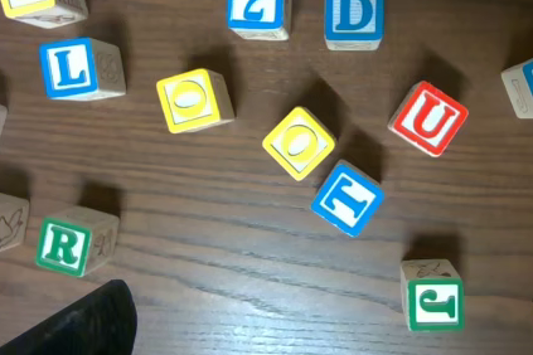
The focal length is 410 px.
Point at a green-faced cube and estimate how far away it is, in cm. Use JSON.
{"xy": [431, 278], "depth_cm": 22.2}
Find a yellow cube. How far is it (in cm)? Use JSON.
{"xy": [299, 142], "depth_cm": 21.9}
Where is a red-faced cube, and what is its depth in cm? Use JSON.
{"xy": [427, 120], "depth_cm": 21.4}
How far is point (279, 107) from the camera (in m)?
0.25
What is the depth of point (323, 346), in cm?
26.0
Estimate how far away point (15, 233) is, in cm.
25.7
